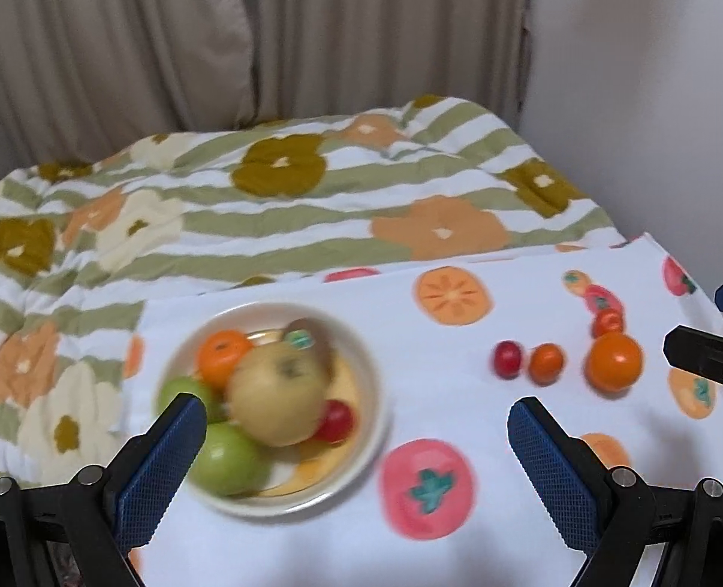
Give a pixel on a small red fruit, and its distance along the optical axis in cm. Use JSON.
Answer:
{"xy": [334, 421], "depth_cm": 26.2}

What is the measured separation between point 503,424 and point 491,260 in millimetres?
215

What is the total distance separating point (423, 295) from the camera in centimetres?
39.0

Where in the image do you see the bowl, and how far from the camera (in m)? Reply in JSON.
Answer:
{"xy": [367, 407], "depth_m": 0.286}

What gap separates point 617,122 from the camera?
32.16 inches

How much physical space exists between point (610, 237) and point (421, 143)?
62.9cm

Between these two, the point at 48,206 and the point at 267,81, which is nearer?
the point at 48,206

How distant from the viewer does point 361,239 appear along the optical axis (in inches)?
28.20

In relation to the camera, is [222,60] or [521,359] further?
[222,60]

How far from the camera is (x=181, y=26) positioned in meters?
0.80

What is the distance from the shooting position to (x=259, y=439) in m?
0.23

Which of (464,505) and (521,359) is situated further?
(521,359)

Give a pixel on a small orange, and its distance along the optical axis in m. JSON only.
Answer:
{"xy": [220, 356], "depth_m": 0.279}

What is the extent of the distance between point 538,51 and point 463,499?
144.4 cm

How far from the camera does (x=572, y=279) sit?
0.41m

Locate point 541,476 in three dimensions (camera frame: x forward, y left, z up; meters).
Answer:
(0.084, -0.049, -0.050)

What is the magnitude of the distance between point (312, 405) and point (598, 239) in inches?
28.14

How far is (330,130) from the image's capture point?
3.639 ft

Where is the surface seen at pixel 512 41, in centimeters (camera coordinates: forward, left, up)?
(105.7, -56.8, 94.3)

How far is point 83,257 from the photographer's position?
702 millimetres

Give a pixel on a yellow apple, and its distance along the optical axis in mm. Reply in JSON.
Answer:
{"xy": [277, 401], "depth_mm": 223}
